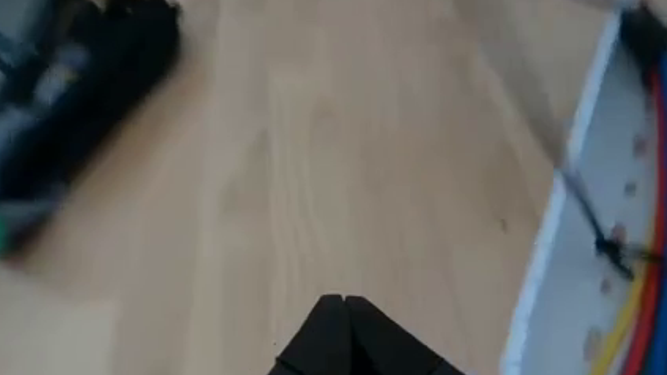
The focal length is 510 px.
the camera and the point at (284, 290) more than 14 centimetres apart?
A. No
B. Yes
B
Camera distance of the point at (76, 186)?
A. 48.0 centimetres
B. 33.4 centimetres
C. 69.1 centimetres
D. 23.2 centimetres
B
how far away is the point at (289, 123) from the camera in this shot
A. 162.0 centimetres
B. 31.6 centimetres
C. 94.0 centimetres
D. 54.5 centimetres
B
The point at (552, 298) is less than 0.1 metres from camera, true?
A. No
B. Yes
A
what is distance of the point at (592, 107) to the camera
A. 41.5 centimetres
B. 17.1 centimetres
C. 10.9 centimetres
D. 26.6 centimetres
D
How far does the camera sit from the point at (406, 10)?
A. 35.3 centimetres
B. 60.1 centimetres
A
